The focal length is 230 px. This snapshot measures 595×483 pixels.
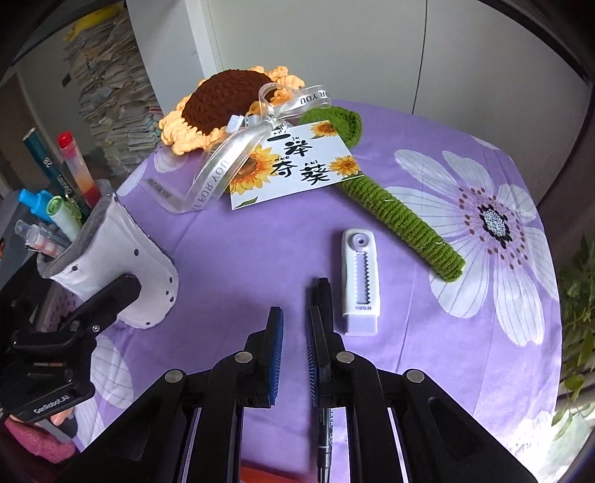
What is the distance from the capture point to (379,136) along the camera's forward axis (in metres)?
0.250

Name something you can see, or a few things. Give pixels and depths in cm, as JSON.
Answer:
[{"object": "black pen", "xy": [323, 297], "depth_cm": 14.6}]

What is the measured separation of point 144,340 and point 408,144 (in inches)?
13.70

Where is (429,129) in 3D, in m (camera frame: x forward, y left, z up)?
(0.263, -0.200, 0.187)

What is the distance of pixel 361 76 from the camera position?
407mm

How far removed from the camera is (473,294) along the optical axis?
140 mm

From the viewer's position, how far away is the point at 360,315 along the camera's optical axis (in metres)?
0.132

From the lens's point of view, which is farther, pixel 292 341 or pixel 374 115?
pixel 374 115

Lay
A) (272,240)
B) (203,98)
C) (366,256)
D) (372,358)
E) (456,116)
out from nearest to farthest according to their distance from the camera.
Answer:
(372,358) → (366,256) → (272,240) → (203,98) → (456,116)

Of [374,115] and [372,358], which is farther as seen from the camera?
[374,115]

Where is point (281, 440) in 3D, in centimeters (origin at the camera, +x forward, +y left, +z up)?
(10.5, 0.8, -11.3)

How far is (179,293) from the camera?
0.162m

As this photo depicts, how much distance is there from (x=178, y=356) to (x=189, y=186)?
177 millimetres

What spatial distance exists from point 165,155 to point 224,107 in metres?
0.126

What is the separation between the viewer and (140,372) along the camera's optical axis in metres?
0.129

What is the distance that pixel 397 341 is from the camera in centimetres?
13.2

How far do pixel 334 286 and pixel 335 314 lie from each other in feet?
0.066

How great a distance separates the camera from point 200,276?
16.8 centimetres
